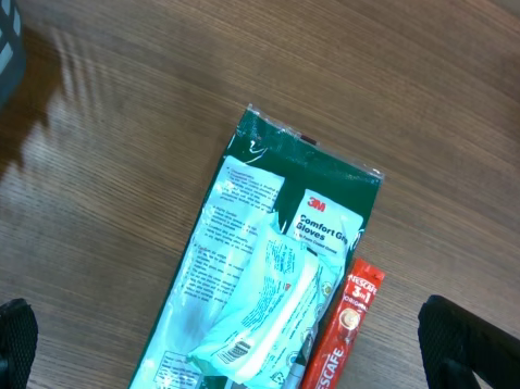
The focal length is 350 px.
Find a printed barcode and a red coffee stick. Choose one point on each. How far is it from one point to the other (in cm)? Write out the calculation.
Printed barcode: pixel (238, 351), depth ≈ 24.0 cm
Red coffee stick: pixel (325, 366), depth ≈ 28.4 cm
Gap across the image ≈ 7.8 cm
Depth gap = 28.4 - 24.0 = 4.4 cm
Straight-line distance = sqrt(gap across the image^2 + depth gap^2) = sqrt(7.8^2 + 4.4^2) = 9.0 cm
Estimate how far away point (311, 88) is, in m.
0.328
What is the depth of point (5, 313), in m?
0.079
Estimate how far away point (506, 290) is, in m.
0.342
